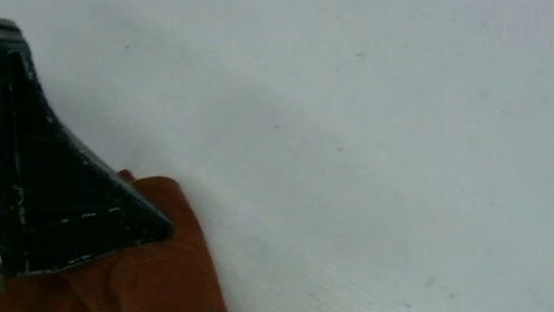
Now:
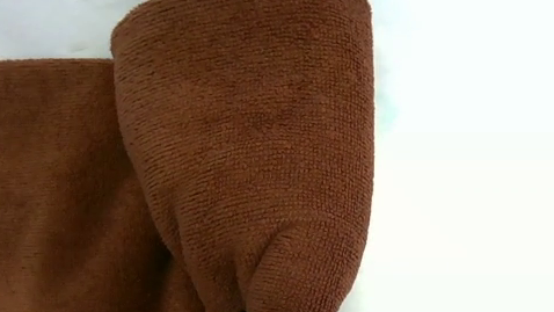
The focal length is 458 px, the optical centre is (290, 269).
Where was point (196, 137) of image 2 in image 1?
[129, 279]
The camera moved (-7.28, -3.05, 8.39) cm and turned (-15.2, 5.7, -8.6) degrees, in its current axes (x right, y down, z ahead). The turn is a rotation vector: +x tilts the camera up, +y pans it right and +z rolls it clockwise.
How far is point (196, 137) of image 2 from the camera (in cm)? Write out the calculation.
In image 1: (129, 279)
Lens distortion: small
With the camera's turn undone = (129, 279) rotated by (15.2, -5.7, 8.6) degrees = (78, 123)
Parallax in x = 78 - 196 = -118 px
Pixels from centre = 78 - 290 = -212 px
Depth = (focal length · move right - pixels from centre · move ahead) / parallax = (458 · (-7.28) - (-212) · 8.39) / (-118) = (-3334.24 - (-1778.68)) / (-118) = -1555.56 / (-118) = 13.2 cm
